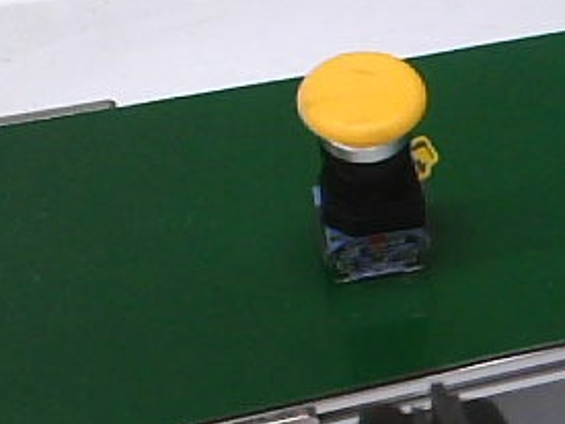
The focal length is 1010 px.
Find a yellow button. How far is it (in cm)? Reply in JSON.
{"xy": [360, 99], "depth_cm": 29.5}
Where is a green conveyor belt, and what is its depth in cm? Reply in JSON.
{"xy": [118, 278], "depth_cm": 35.0}
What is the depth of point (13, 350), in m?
0.331
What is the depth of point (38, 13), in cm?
54.2
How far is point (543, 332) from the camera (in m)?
0.336
